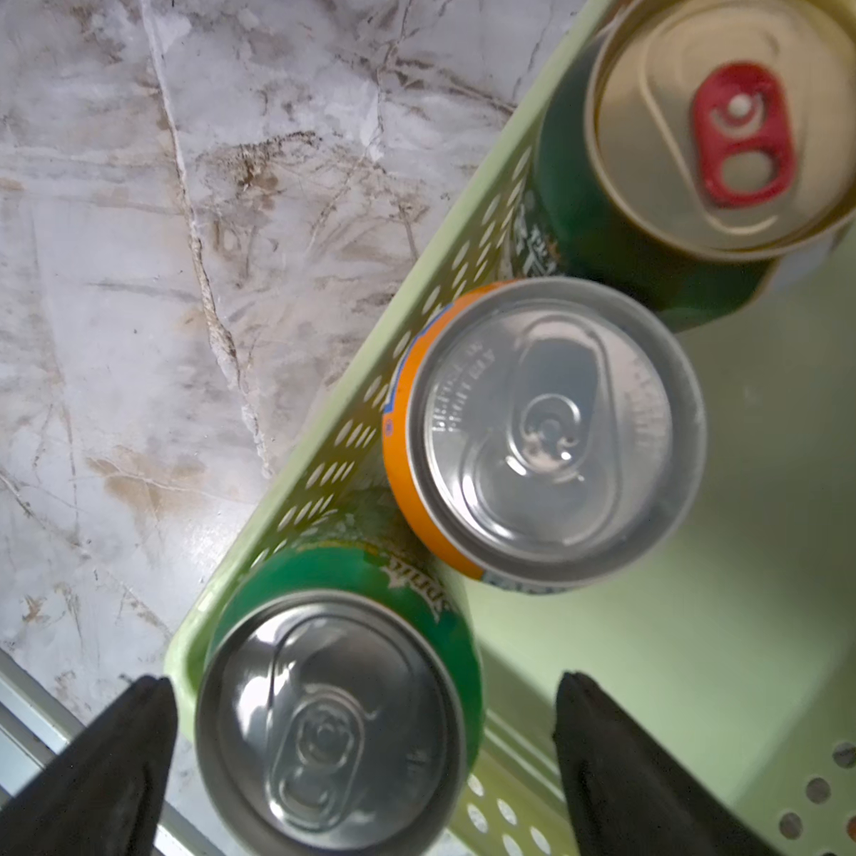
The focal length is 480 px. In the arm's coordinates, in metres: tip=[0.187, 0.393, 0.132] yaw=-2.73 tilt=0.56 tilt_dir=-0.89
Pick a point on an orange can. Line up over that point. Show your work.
Orange can: at (543, 435)
Going straight down, the gripper lands at: (368, 700)
Offset right in the image: about 0.033 m
Offset up in the image: about 0.049 m
Image right, in the arm's axes = (cos(yaw), sin(yaw)) = (cos(-2.73), sin(-2.73)) = (-0.916, -0.400)
Image up, in the arm's axes = (-sin(yaw), cos(yaw)) = (0.400, -0.916)
Move = offset right * image right + offset up * image up = 0.033 * (-0.916, -0.400) + 0.049 * (0.400, -0.916) = (-0.011, -0.058) m
New position = tip + move = (0.187, 0.393) + (-0.011, -0.058) = (0.176, 0.335) m
Length of the move = sqrt((-0.011)^2 + (-0.058)^2) = 0.059 m
Lined up before the move (within 0.02 m)? 0.059 >= 0.02, so no
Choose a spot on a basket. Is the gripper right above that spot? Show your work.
Basket: at (829, 643)
Going straight down, the gripper lands at: (368, 700)
Offset right in the image: about 0.160 m
Offset up in the image: about -0.019 m, after correcting for the viewing angle (in raw pixels, the point is above the landing spot)
Image right, in the arm's axes = (cos(yaw), sin(yaw)) = (cos(-2.73), sin(-2.73)) = (-0.916, -0.400)
Image up, in the arm's axes = (-sin(yaw), cos(yaw)) = (0.400, -0.916)
Move = offset right * image right + offset up * image up = 0.160 * (-0.916, -0.400) + (-0.019) * (0.400, -0.916) = (-0.154, -0.047) m
New position = tip + move = (0.187, 0.393) + (-0.154, -0.047) = (0.033, 0.346) m
Length of the move = sqrt((-0.154)^2 + (-0.047)^2) = 0.161 m
Lined up (within 0.02 m)? 0.161 >= 0.02, so no
